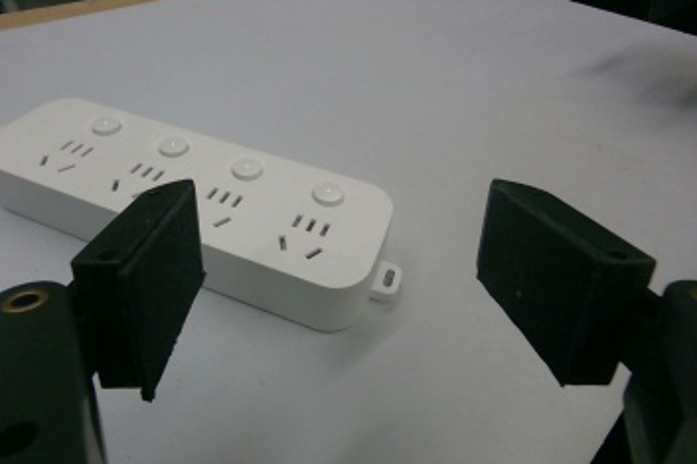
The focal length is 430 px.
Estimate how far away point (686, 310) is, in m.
0.067
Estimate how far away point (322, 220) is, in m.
0.187
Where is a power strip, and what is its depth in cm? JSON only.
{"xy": [293, 220], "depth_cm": 18.6}
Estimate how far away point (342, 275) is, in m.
0.166
